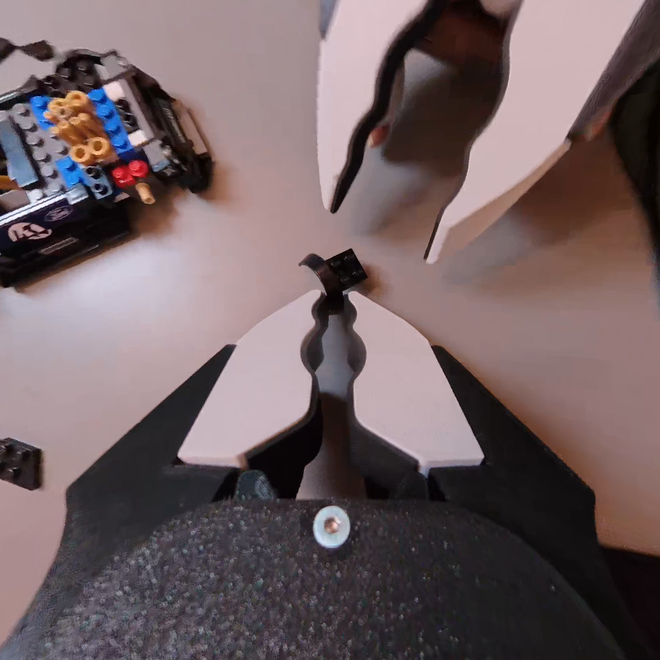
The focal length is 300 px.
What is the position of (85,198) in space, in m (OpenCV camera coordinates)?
(-0.103, -0.056, 0.129)

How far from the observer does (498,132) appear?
9.0cm

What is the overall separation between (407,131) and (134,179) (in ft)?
0.457

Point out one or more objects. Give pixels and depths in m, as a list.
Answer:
- loose black studded plate (8, 461): 0.145 m
- half-built black Lego car (73, 159): 0.129 m

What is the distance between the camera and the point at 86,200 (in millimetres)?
130

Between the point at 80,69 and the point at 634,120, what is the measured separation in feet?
0.880

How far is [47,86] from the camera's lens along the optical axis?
13.6 centimetres

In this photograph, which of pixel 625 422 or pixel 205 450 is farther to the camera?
pixel 625 422

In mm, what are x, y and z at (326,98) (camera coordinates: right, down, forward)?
(-1, -83, 105)

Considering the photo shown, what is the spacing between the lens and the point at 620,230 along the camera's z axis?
15.6 centimetres

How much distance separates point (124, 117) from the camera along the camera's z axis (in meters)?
0.133

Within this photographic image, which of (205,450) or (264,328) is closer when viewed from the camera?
(205,450)

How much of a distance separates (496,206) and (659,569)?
178mm

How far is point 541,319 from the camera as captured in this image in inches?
6.03

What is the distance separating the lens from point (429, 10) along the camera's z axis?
8.5cm

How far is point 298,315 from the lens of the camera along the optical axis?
0.108 metres

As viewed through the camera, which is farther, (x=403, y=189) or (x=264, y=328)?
(x=403, y=189)
